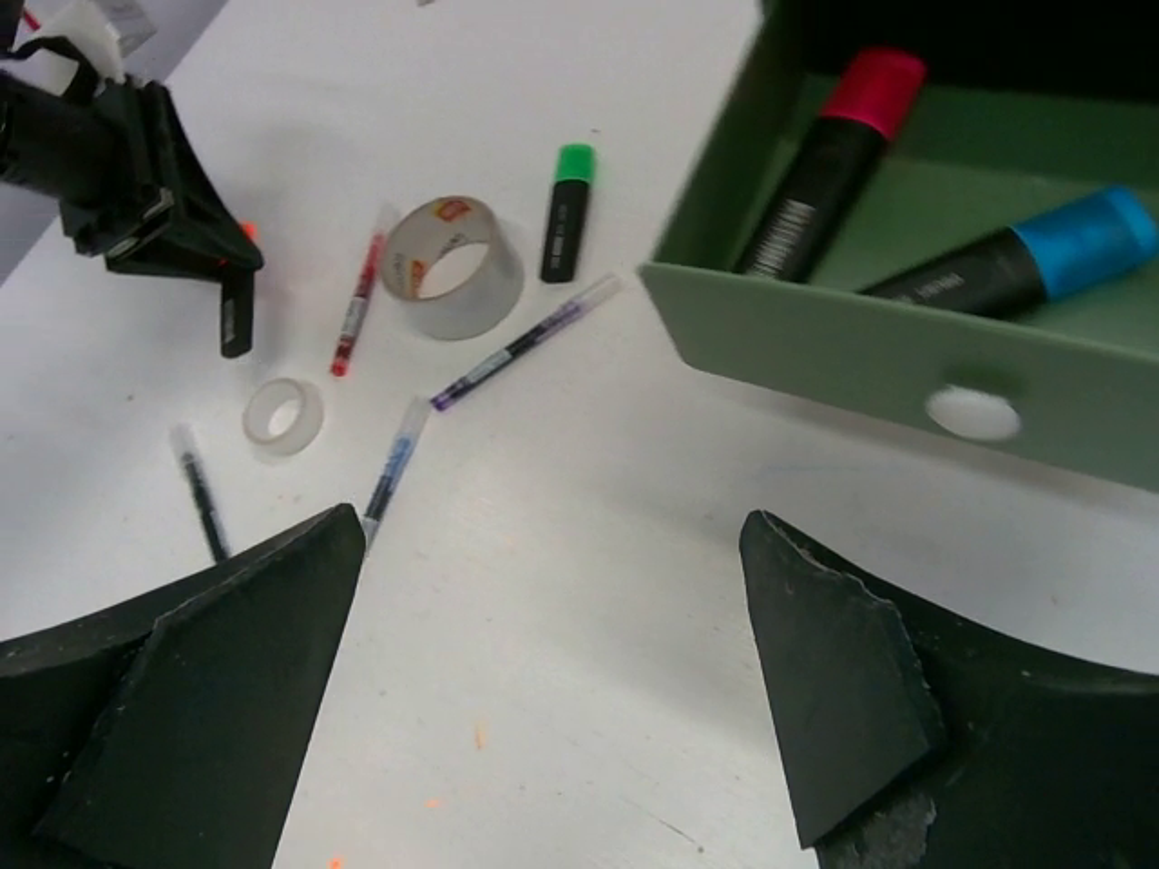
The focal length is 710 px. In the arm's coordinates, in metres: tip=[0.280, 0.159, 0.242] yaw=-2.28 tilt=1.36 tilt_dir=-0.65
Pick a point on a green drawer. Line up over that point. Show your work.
Green drawer: at (980, 162)
Where the gripper would land: (706, 678)
Offset right in the picture ≈ 0.127 m
Offset up in the picture ≈ 0.142 m
Picture right, in the arm's axes = (cos(yaw), sin(yaw)) = (cos(-2.28), sin(-2.28)) = (-0.651, -0.759)
Picture up, in the arm's axes = (-sin(yaw), cos(yaw)) = (0.759, -0.651)
Move = offset right * picture right + offset up * picture up = 0.127 * (-0.651, -0.759) + 0.142 * (0.759, -0.651) = (0.025, -0.189) m
New position = tip + move = (0.280, 0.159) + (0.025, -0.189) = (0.305, -0.030) m
Distance to move = sqrt(0.025^2 + (-0.189)^2) = 0.191 m
Lined up already (within 0.02 m)? 0.191 >= 0.02, so no
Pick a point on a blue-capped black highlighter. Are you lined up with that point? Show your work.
Blue-capped black highlighter: at (1040, 261)
Where the gripper would land: (706, 678)
Offset right in the picture ≈ 0.129 m
Offset up in the picture ≈ 0.089 m
Picture right, in the arm's axes = (cos(yaw), sin(yaw)) = (cos(-2.28), sin(-2.28)) = (-0.651, -0.759)
Picture up, in the arm's axes = (-sin(yaw), cos(yaw)) = (0.759, -0.651)
Move = offset right * picture right + offset up * picture up = 0.129 * (-0.651, -0.759) + 0.089 * (0.759, -0.651) = (-0.016, -0.156) m
New position = tip + move = (0.280, 0.159) + (-0.016, -0.156) = (0.264, 0.003) m
Distance to move = sqrt((-0.016)^2 + (-0.156)^2) = 0.157 m
Lined up (within 0.02 m)? 0.157 >= 0.02, so no
